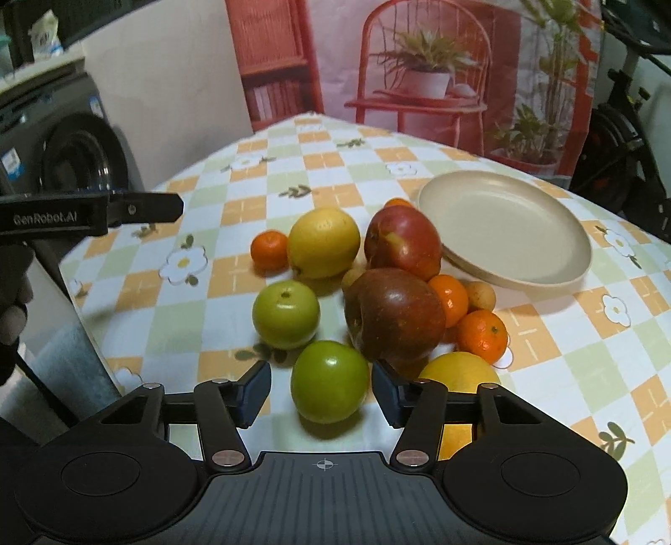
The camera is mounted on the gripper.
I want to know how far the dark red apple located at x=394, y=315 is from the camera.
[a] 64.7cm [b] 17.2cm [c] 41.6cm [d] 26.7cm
b
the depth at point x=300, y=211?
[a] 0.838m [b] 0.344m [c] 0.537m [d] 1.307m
b
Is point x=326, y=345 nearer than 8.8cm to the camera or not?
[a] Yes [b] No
b
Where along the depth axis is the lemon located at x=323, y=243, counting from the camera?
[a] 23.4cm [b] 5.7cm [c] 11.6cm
a
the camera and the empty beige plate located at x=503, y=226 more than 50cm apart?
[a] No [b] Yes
a
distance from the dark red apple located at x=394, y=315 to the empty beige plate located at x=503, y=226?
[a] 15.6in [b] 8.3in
b
